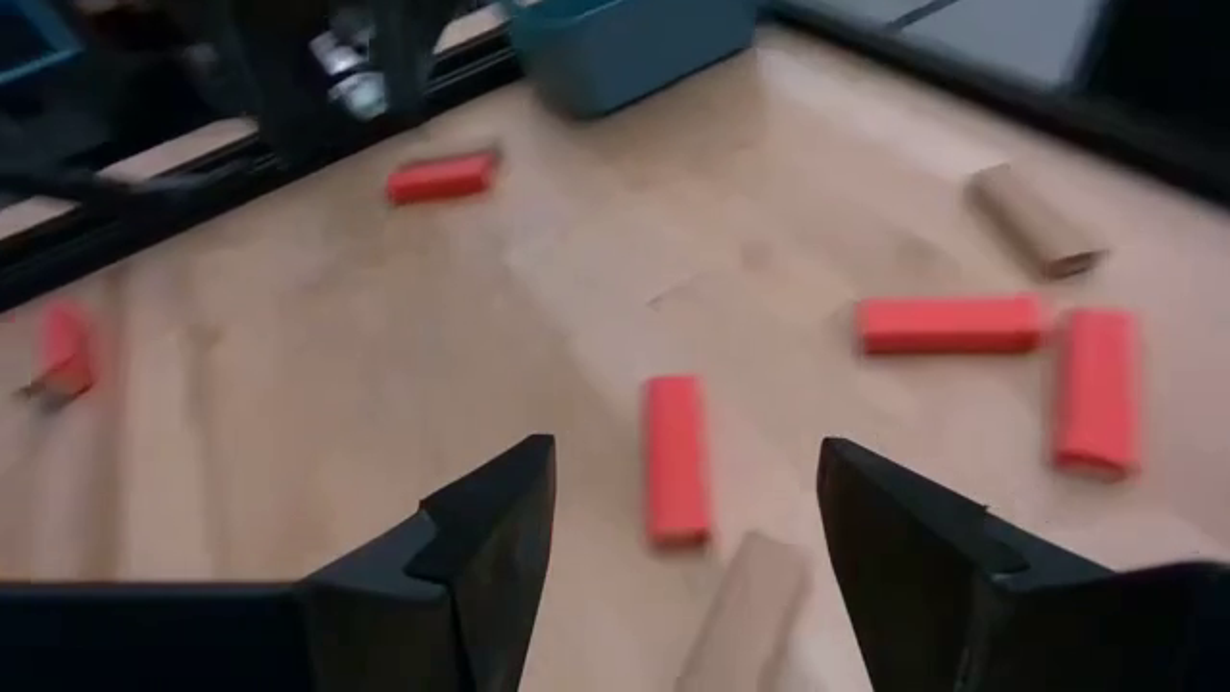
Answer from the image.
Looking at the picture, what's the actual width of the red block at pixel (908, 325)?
24mm
